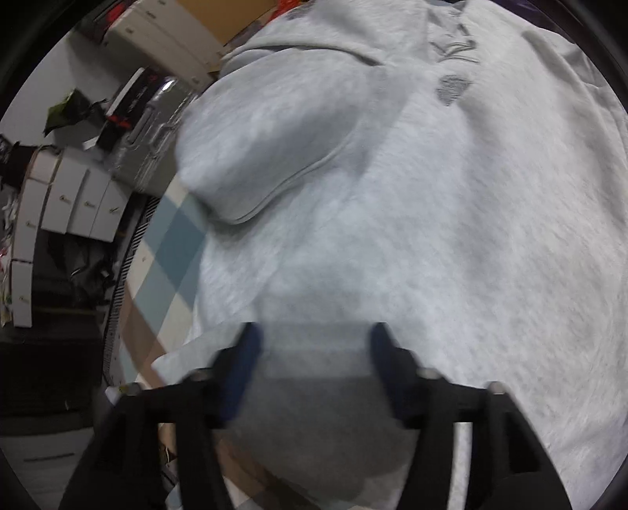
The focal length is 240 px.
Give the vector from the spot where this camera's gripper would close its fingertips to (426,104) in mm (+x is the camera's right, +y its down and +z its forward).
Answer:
(85, -160, 10)

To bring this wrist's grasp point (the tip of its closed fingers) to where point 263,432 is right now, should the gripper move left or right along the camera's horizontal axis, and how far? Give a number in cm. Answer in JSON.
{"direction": "left", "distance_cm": 2.9}

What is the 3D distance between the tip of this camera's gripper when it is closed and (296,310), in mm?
19

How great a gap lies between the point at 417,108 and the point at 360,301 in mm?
148

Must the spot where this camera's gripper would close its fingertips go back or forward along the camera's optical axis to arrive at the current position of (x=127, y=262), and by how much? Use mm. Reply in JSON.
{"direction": "forward", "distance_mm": 873}

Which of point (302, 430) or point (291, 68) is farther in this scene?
point (291, 68)

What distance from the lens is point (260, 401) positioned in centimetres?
11.4

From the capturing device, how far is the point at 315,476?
0.320 feet

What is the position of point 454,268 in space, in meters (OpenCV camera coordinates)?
(0.077, 0.000, 0.119)

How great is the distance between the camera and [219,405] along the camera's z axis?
6.1 centimetres

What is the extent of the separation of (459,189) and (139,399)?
18.6cm

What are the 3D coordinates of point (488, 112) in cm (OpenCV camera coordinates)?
(13.2, -11.9, 12.1)

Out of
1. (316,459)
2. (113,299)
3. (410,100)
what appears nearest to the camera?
(316,459)

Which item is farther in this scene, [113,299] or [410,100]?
[113,299]

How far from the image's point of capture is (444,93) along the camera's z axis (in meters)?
0.135

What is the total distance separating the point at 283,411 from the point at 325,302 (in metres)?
0.062

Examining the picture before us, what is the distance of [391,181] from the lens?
13.7 centimetres

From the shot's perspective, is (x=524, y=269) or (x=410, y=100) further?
(x=410, y=100)

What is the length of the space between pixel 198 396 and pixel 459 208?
0.512ft

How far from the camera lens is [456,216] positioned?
12.3cm

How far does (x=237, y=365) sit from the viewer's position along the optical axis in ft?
0.267

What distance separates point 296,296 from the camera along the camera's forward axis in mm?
123

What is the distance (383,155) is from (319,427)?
16.5 centimetres

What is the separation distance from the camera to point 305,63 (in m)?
0.161

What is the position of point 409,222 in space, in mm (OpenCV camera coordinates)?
(53, -26, 129)

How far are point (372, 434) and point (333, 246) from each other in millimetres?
101

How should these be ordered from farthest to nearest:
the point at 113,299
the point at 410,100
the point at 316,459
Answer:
the point at 113,299 > the point at 410,100 > the point at 316,459
